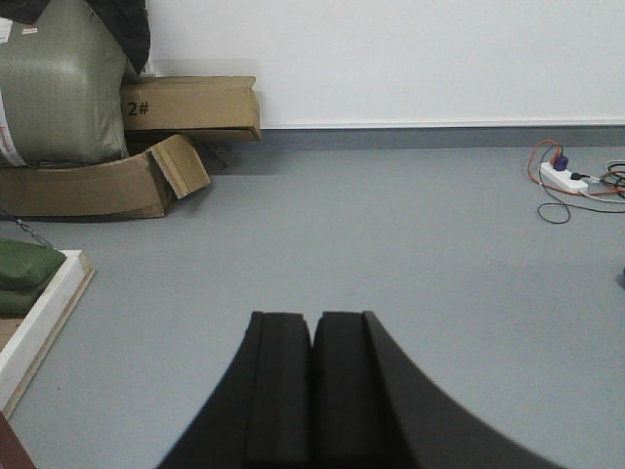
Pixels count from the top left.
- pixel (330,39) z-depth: 196.9 centimetres
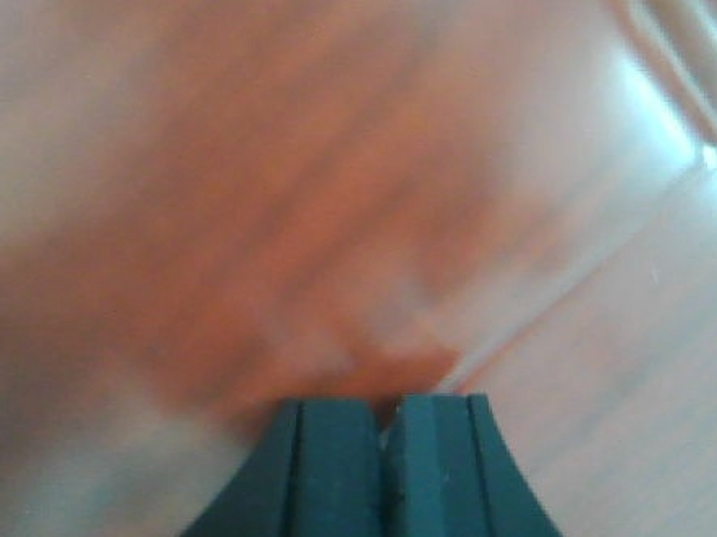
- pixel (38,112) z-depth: 10.4 centimetres
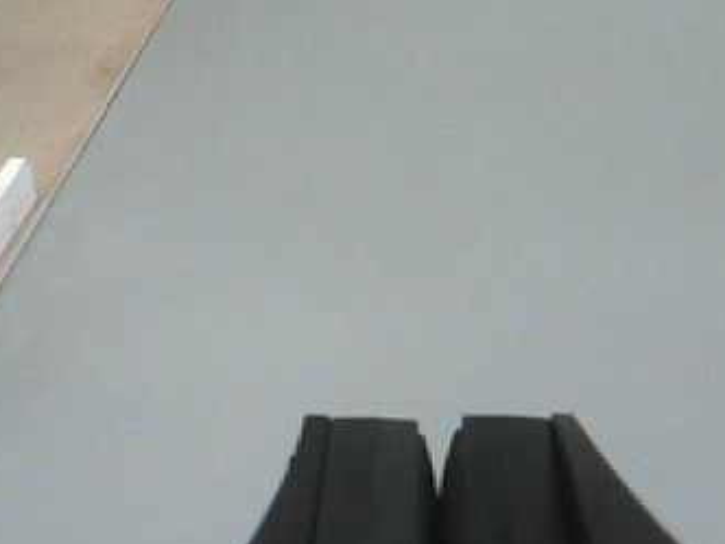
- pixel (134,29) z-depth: 236.9 centimetres
